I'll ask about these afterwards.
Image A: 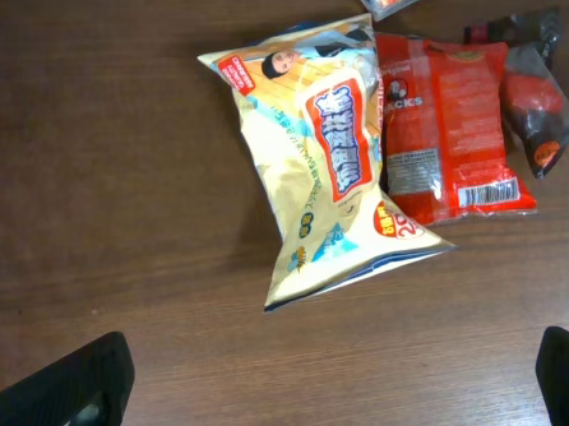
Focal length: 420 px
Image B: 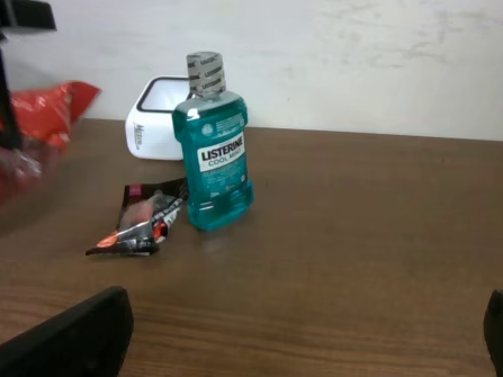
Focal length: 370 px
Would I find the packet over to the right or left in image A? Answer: Right.
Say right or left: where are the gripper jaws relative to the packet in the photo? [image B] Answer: Right.
